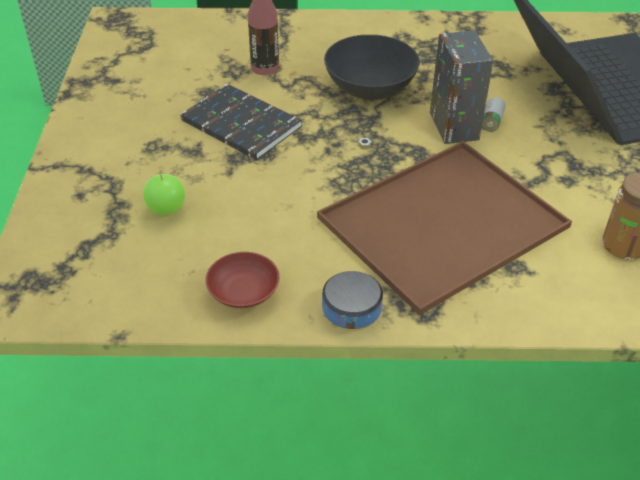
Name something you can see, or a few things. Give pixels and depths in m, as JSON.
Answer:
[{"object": "bowl", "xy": [371, 65], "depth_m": 1.617}, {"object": "laptop", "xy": [607, 69], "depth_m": 1.612}]

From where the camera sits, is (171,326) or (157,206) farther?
(157,206)

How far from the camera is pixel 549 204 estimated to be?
1333 mm

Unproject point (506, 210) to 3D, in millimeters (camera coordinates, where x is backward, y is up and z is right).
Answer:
(-1338, 47, 297)

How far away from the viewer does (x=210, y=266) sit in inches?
47.72

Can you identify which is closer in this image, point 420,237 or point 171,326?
point 171,326

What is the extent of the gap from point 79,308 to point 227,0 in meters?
2.097

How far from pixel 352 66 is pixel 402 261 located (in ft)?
1.680

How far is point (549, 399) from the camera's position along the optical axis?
82.84 inches

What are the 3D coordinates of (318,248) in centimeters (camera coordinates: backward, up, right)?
(-127.8, -1.3, -0.2)

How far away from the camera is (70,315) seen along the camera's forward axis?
1180mm

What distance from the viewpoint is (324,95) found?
156.6 centimetres

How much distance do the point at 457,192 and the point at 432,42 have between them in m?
0.464

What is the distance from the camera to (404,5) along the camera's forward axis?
350.6 cm

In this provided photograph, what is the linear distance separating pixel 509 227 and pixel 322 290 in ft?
1.096

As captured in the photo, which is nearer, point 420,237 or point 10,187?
point 420,237

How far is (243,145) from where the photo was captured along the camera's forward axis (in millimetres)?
1436

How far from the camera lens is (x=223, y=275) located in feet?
4.018
